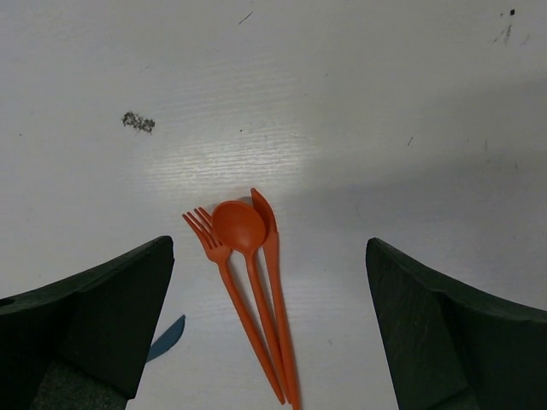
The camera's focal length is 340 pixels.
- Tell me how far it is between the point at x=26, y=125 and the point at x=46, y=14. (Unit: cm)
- about 9.4 cm
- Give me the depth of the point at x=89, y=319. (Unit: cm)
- about 8.5 cm
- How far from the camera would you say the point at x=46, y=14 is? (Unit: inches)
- about 10.6 in
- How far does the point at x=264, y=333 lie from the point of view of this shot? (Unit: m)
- about 0.270 m
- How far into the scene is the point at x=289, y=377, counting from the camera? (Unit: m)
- about 0.266 m
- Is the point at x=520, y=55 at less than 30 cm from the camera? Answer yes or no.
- yes
